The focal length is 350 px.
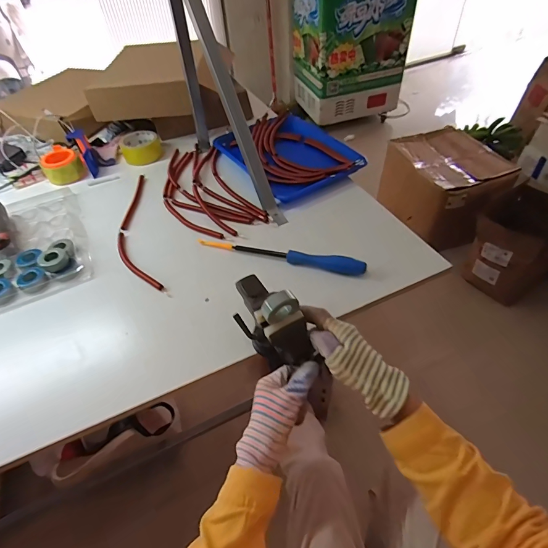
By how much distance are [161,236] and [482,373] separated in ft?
4.632

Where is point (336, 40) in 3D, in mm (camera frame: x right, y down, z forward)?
(336, -1267, 1897)

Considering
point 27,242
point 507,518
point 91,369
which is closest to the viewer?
point 507,518

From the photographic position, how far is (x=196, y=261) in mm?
629

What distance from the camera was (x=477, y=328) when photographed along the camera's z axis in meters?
1.463

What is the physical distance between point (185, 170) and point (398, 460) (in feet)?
2.371

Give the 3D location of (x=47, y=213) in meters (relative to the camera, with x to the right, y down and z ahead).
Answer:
(-0.482, -0.129, 0.744)

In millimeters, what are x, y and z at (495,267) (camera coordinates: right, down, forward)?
(875, -26, 1380)

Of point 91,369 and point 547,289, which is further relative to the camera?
point 547,289

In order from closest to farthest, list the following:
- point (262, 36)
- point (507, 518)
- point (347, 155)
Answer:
point (507, 518) → point (347, 155) → point (262, 36)

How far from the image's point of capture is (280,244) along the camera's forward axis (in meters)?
0.646

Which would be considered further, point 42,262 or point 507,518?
point 42,262

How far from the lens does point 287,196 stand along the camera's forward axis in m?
0.748

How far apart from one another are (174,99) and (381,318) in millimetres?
1210

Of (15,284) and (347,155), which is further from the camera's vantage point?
(347,155)

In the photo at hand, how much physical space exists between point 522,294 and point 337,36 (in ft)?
5.201

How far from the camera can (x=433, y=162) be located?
1541 millimetres

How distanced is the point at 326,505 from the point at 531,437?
1.231 m

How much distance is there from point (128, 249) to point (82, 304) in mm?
133

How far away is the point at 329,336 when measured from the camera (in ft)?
1.343

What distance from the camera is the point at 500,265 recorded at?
53.67 inches

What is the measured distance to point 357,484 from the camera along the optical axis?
37.04 inches

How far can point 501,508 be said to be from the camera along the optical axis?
34.5 centimetres
